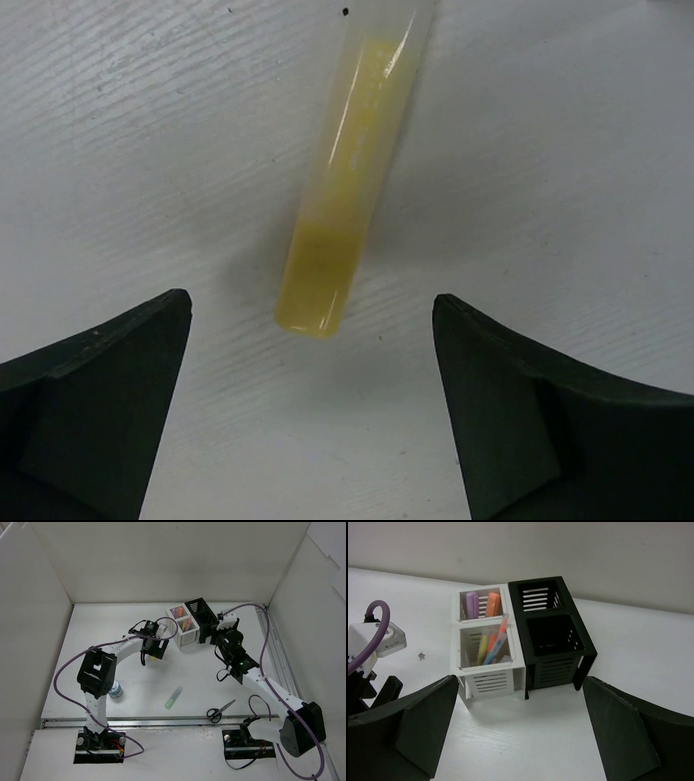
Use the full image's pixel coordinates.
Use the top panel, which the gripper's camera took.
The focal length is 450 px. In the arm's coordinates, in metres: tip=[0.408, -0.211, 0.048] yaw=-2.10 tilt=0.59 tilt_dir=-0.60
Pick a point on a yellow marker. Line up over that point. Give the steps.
Yellow marker: at (354, 161)
Spot straight below the gripper: (309, 295)
Gap right in the picture ≈ 0.015 m
Gap up in the picture ≈ 0.044 m
Picture right, in the arm's axes = (cos(yaw), sin(yaw)) = (cos(-2.10), sin(-2.10)) = (-0.505, -0.863)
Picture up, in the arm's axes = (-sin(yaw), cos(yaw)) = (0.863, -0.505)
Move = gap right · picture right + gap up · picture up = 0.015 · (-0.505, -0.863) + 0.044 · (0.863, -0.505) = (0.030, -0.035) m
New position = tip + move = (0.408, -0.211) + (0.030, -0.035) = (0.438, -0.246) m
Distance to move = √(0.030² + (-0.035)²) = 0.046 m
Already lined up (within 0.02 m)? 0.046 ≥ 0.02, so no
